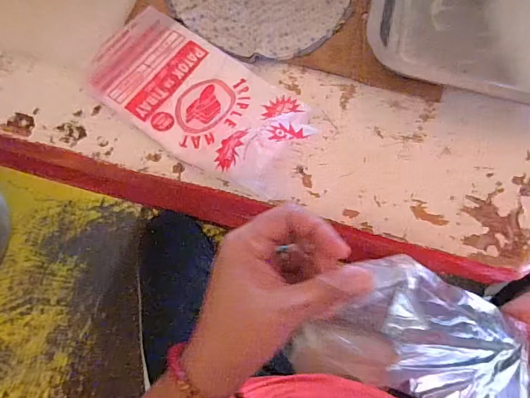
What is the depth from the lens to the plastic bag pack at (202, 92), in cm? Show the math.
Edge pixels: (95, 59), (288, 181)
Physical span across the view: about 19.5 cm
Span in the image = sqrt((288 - 95)^2 + (181 - 59)^2) = 228 px
Focal length: about 400 px
Depth = focal length * physical span / span in the image = 400 * 19.5 / 228 = 34.2 cm
